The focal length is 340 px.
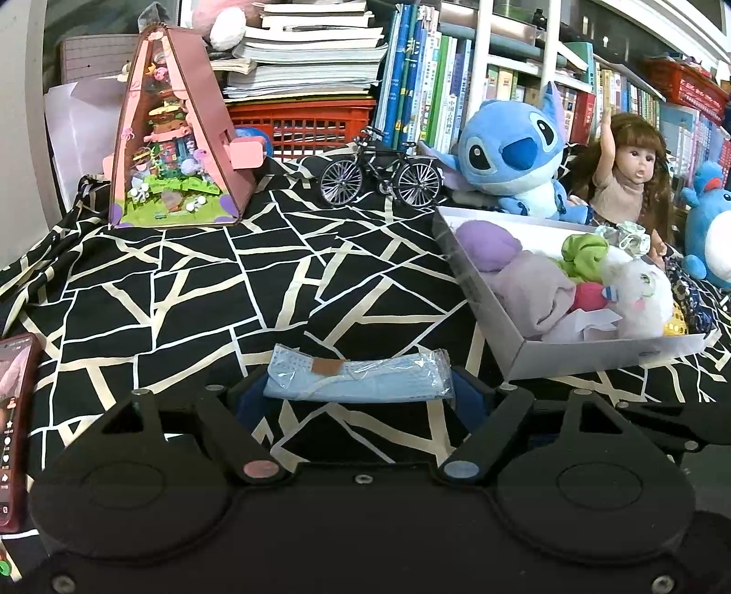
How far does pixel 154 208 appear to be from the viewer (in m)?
0.357

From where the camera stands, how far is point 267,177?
1.496ft

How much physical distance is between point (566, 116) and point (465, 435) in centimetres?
55.3

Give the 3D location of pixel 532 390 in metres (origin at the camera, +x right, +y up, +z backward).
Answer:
(0.115, -0.070, -0.204)

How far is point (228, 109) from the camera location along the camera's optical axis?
1.348 feet

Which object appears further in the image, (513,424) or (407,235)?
(407,235)

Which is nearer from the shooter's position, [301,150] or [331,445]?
[331,445]

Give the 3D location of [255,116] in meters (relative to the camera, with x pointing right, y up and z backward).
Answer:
(-0.155, 0.247, -0.428)

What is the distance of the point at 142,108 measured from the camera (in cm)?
29.0

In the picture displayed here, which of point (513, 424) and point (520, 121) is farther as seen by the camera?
point (520, 121)

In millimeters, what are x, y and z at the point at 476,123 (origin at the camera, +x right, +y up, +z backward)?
(145, 212, -385)

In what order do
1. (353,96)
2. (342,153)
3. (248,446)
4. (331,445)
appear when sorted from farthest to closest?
(342,153) → (353,96) → (331,445) → (248,446)

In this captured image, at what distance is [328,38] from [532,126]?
11.31 inches

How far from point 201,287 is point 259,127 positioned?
289mm

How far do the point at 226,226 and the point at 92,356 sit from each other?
0.753ft

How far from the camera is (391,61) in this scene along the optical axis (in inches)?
15.98

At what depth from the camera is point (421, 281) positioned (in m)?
0.304

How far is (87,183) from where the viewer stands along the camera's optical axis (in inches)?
13.01

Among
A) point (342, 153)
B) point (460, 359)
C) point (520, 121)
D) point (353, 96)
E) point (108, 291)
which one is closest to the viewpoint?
point (460, 359)

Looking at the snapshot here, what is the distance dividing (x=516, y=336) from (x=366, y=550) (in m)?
0.187

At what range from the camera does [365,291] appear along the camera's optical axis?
282mm

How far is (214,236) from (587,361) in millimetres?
377

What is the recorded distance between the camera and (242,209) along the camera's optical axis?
0.382 m
